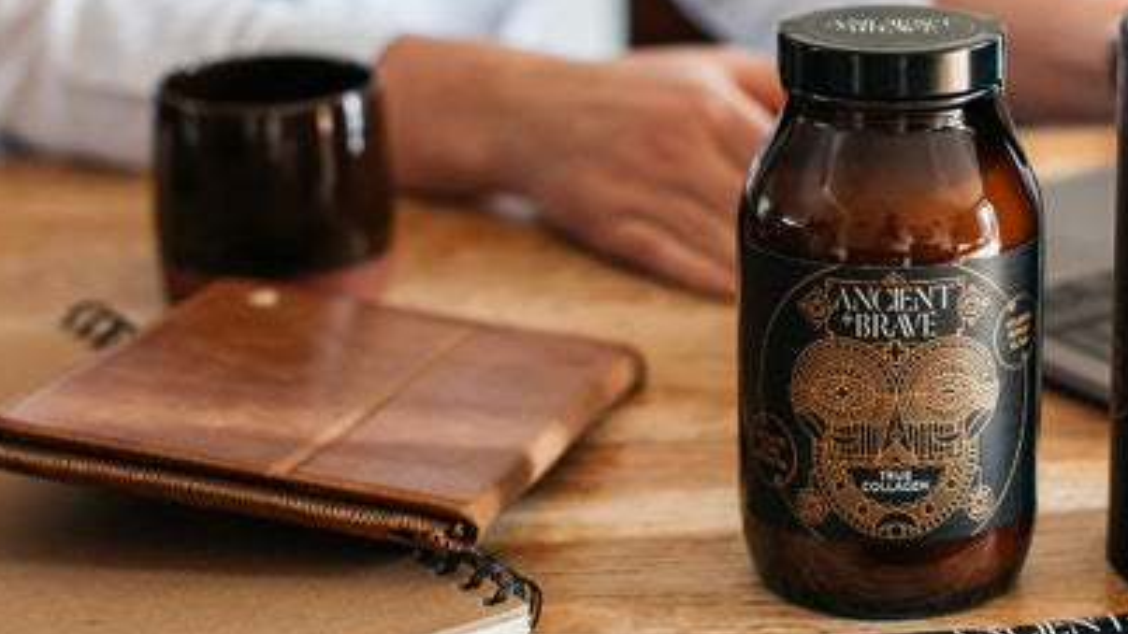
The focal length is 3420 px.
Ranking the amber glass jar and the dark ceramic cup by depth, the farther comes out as the dark ceramic cup.
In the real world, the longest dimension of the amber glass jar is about 5.8 inches.
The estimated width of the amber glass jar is 2.8 inches.
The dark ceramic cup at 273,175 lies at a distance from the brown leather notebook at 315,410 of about 6.4 inches.
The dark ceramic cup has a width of 3.1 inches.
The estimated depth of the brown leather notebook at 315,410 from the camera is 35.4 inches.
